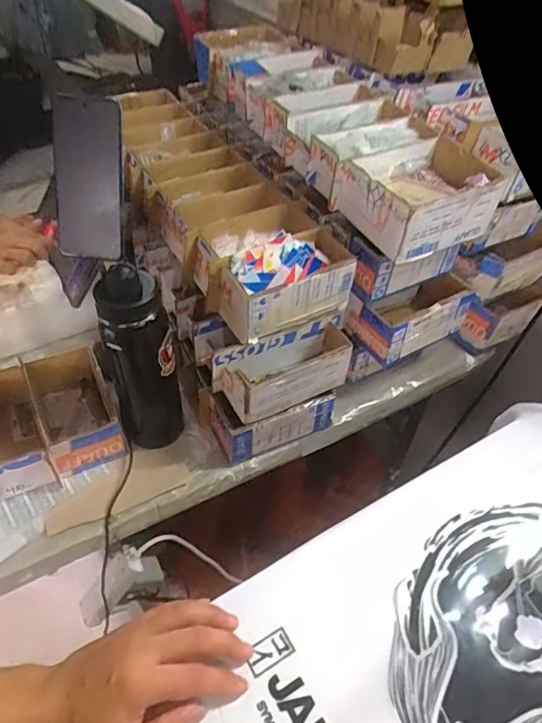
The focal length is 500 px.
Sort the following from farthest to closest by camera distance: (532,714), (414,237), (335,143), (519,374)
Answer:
(519,374) → (335,143) → (414,237) → (532,714)

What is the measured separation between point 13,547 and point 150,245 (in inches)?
18.48

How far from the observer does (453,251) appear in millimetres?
696

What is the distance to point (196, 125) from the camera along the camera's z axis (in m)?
0.936

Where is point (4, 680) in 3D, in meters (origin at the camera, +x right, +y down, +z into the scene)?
(-0.190, 0.227, 0.359)

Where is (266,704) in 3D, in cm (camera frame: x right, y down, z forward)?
(-0.3, 26.2, 38.5)

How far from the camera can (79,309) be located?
0.814m

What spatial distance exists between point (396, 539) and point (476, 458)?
13.7 cm

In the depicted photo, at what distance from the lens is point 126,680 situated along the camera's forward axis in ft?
1.158

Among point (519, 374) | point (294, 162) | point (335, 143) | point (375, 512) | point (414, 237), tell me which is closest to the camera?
point (375, 512)

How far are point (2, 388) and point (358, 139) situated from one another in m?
0.604

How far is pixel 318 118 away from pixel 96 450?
0.551 m

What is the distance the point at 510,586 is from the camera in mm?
454

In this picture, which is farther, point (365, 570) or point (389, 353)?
point (389, 353)

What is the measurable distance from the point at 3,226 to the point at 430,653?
0.758 metres

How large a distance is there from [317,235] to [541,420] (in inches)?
14.17

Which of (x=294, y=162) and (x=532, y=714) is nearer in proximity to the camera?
(x=532, y=714)

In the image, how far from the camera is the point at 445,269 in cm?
71.7

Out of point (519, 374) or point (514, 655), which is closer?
point (514, 655)

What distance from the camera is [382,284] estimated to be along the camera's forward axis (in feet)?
2.178

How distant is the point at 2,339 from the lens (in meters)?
0.792

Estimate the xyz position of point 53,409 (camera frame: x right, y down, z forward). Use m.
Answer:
(-0.319, 0.071, 0.738)

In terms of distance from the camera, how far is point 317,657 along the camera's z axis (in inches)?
16.09
